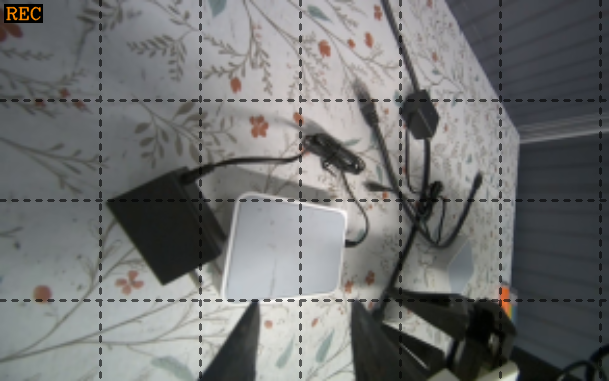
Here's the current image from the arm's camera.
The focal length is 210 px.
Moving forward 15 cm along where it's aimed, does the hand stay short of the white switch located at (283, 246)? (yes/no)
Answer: No
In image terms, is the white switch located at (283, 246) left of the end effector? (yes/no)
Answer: Yes
